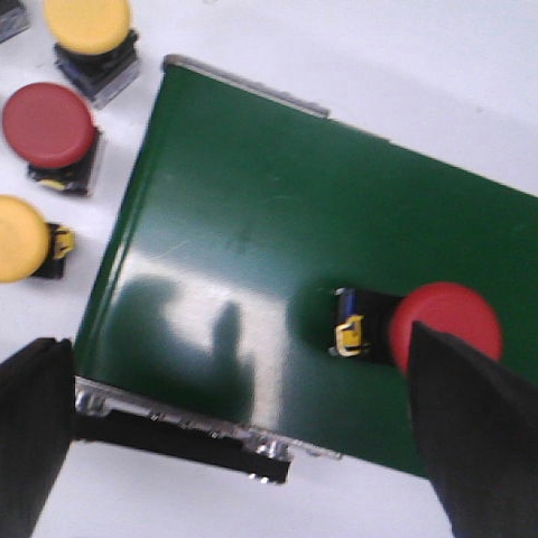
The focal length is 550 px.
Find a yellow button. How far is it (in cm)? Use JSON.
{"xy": [1, 235], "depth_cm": 23.3}
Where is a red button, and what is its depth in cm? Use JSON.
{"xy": [49, 128], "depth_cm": 23.9}
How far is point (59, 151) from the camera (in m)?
0.239
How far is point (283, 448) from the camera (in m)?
0.276
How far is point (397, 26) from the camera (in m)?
0.354
